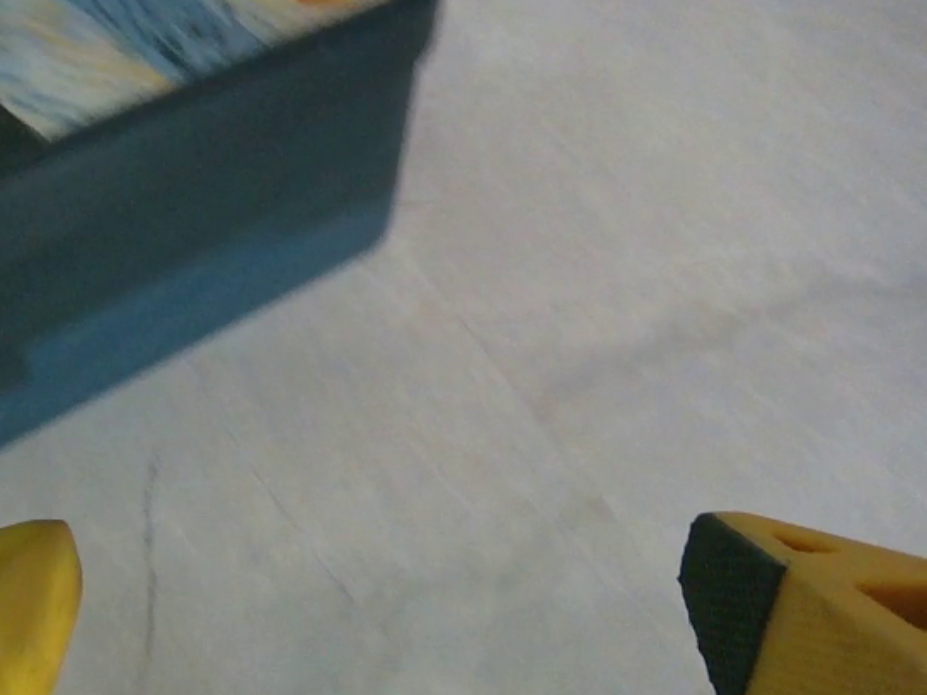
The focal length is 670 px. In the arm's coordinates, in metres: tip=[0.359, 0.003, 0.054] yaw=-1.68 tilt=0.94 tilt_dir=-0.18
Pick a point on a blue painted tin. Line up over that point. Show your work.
Blue painted tin: pixel (94, 149)
Where the gripper would land: (365, 583)
Gap right in the image ≈ -0.037 m
Gap up in the image ≈ 0.042 m
Image right, in the arm's axes = (cos(yaw), sin(yaw)) = (cos(-1.68), sin(-1.68)) = (-0.109, -0.994)
Image up, in the arm's axes = (-sin(yaw), cos(yaw)) = (0.994, -0.109)
Move = gap right × image right + gap up × image up = -0.037 × (-0.109, -0.994) + 0.042 × (0.994, -0.109) = (0.046, 0.032) m
New position = tip + move = (0.359, 0.003) + (0.046, 0.032) = (0.405, 0.035) m
Distance to move = √(0.046² + 0.032²) = 0.056 m
Lined up before the move (within 0.02 m)? 0.056 ≥ 0.02, so no
